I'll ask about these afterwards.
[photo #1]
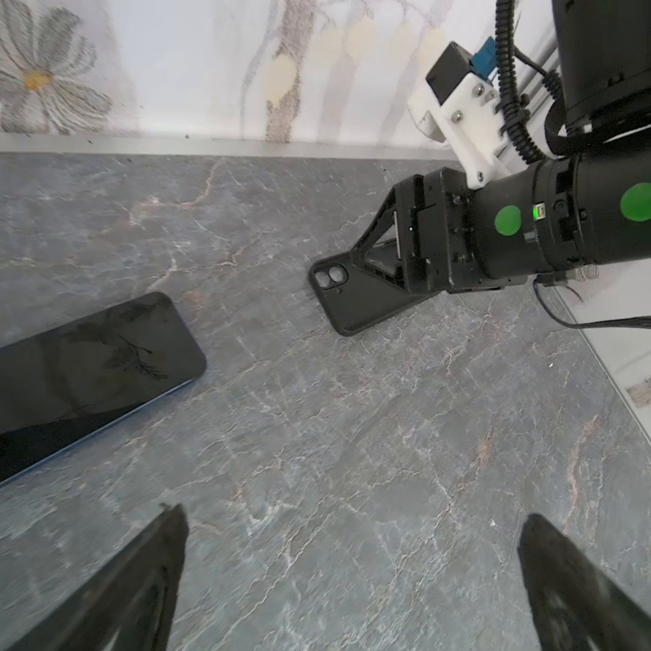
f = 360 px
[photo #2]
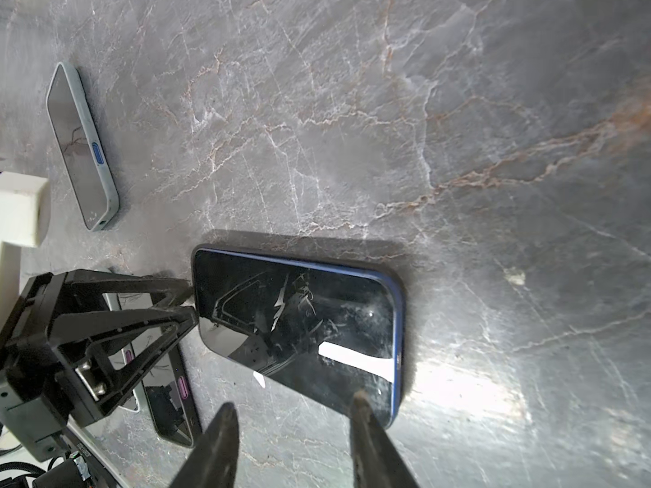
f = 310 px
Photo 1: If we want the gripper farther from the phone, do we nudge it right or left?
right

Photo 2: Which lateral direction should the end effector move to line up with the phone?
left

